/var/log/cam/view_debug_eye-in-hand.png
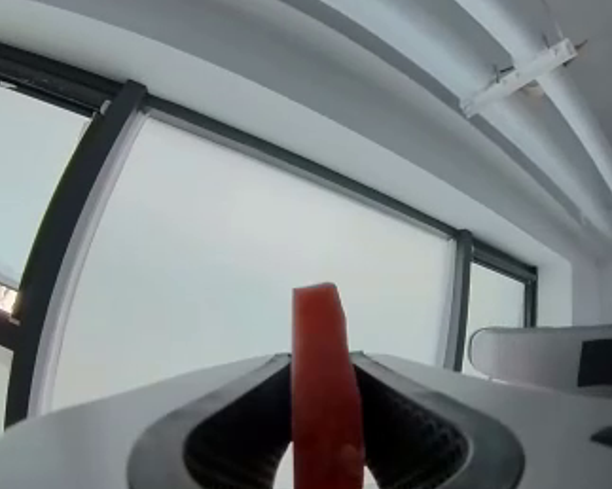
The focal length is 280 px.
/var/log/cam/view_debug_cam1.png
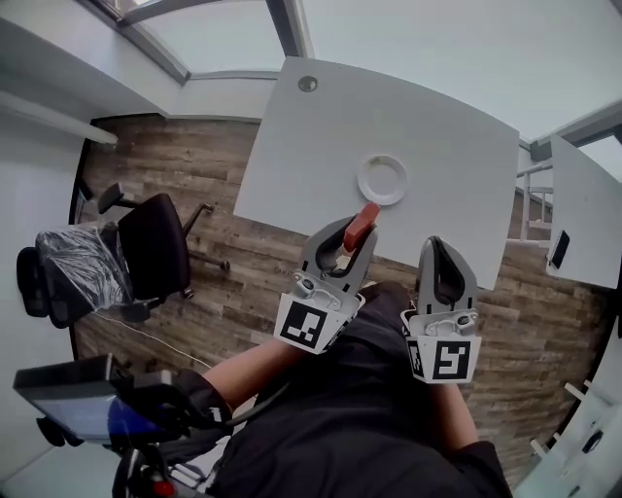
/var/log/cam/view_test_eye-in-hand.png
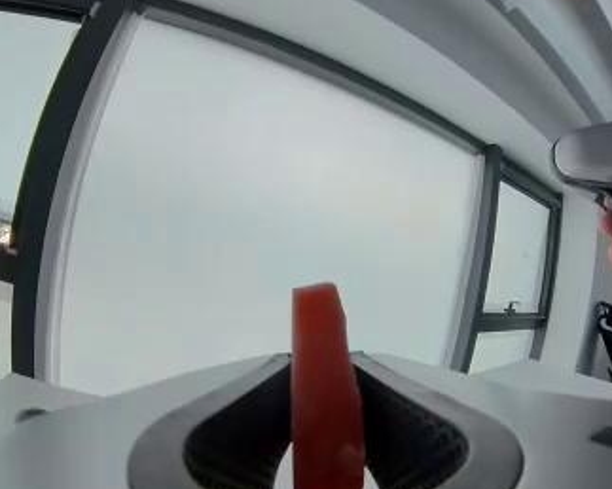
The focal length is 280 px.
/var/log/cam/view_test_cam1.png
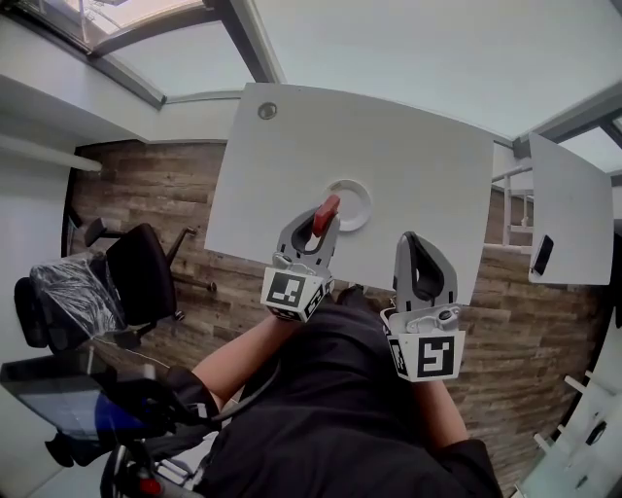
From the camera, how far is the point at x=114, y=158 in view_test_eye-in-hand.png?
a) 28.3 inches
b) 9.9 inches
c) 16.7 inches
a
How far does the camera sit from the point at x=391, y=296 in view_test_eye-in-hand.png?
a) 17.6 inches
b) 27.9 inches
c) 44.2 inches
c
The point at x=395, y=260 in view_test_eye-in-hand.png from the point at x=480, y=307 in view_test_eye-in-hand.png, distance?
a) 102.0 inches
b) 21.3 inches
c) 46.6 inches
b
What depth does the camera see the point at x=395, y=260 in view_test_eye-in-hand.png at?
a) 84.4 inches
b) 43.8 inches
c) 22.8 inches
b
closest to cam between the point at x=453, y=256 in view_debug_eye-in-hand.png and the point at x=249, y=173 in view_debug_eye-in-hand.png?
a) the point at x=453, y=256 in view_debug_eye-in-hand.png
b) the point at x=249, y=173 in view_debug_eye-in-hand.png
b
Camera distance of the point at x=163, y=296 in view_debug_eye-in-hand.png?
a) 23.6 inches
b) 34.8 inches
b
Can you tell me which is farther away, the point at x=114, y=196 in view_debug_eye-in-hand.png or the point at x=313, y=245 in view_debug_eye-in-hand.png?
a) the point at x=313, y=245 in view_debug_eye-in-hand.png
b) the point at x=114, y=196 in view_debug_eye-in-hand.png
a
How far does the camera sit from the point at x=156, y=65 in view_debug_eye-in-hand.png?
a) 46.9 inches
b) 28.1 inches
b
